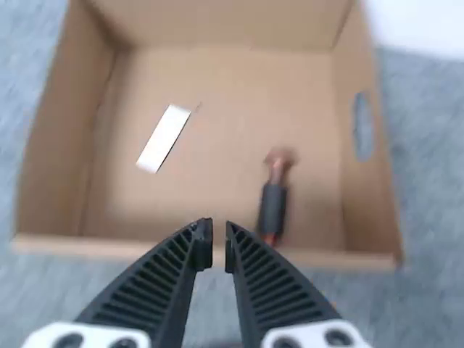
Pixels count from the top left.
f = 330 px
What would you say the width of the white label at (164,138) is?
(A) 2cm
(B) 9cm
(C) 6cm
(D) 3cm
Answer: A
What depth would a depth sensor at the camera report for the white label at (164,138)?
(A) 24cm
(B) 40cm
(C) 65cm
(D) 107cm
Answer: A
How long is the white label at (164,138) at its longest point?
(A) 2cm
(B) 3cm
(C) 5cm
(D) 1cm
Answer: C
